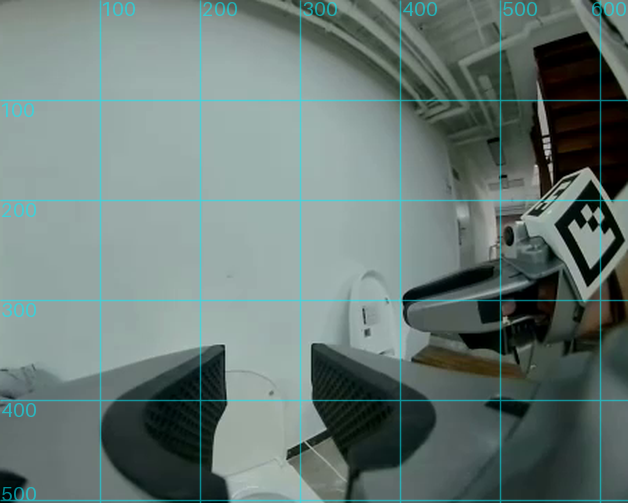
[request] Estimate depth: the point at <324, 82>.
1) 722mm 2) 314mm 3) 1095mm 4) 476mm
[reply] 3)
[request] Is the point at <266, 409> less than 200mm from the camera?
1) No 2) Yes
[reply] 1)
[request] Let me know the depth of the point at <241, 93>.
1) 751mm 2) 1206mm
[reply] 1)
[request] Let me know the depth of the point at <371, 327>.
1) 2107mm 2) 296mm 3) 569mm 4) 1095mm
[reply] 4)
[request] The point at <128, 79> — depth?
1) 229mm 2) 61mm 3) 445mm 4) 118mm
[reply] 3)
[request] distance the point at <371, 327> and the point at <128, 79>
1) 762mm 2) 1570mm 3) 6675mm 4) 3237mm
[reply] 2)
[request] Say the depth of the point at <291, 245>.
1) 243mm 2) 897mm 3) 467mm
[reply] 2)
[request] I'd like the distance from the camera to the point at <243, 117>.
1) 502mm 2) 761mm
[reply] 2)
